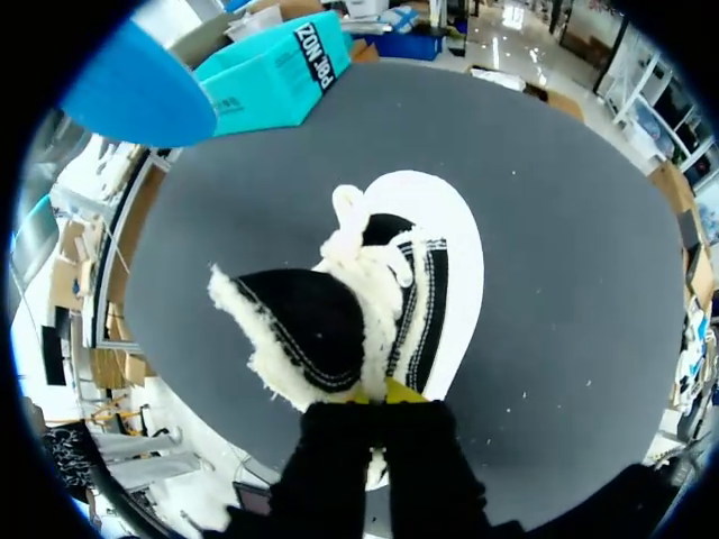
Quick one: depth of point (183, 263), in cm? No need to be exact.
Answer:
28cm
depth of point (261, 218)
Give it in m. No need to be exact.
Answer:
0.27m
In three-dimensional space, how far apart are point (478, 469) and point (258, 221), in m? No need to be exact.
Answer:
0.39m
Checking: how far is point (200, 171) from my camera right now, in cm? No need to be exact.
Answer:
32cm
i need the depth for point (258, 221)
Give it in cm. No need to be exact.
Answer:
27cm
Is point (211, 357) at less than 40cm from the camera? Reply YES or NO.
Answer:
YES
